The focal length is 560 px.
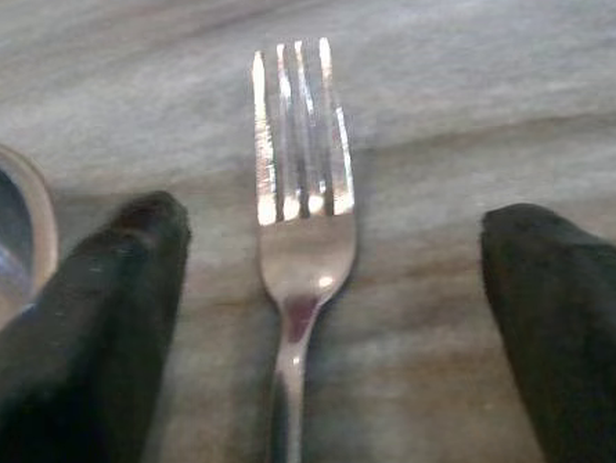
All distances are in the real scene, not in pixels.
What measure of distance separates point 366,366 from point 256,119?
84 millimetres

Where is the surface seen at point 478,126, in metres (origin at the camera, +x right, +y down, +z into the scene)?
(0.040, -0.025, 0.133)

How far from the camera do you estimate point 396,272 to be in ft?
0.372

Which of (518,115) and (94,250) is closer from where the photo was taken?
(94,250)

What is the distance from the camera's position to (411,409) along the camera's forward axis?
0.312 feet

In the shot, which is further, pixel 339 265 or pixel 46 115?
pixel 46 115

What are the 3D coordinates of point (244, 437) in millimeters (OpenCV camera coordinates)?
(-11, 35, 100)

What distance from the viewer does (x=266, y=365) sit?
108mm

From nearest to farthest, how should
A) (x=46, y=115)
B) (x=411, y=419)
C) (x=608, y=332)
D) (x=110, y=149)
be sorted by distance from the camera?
(x=608, y=332) → (x=411, y=419) → (x=110, y=149) → (x=46, y=115)

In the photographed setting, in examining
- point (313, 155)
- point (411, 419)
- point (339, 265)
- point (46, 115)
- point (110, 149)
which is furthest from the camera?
point (46, 115)

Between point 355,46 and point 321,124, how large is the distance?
0.038 meters

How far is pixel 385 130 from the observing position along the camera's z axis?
0.141m

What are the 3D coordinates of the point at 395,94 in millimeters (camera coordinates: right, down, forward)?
(23, -37, 150)

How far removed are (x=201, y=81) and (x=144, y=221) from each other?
0.105 metres

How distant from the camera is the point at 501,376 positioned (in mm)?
94

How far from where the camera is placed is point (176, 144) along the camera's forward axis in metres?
0.163

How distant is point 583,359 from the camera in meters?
0.071

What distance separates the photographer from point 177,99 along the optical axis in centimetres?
18.0

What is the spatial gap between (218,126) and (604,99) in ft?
0.326

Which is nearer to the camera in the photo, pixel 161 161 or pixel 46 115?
pixel 161 161

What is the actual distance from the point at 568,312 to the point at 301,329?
1.99 inches

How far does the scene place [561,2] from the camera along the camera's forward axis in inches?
6.18

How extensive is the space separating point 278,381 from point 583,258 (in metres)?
0.055
